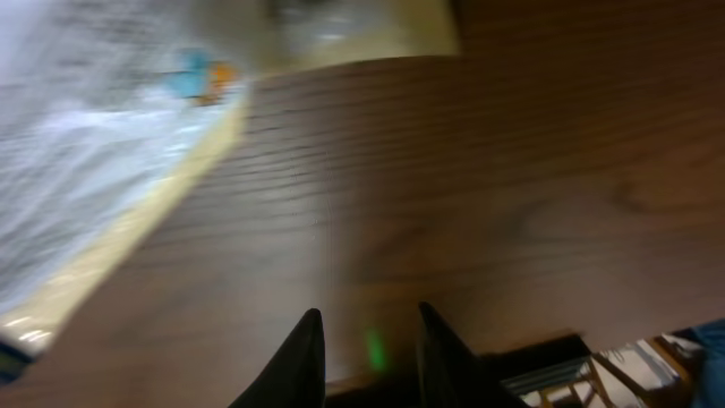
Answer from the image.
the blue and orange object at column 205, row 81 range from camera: 5.1 in
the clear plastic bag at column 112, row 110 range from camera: 5.0 in
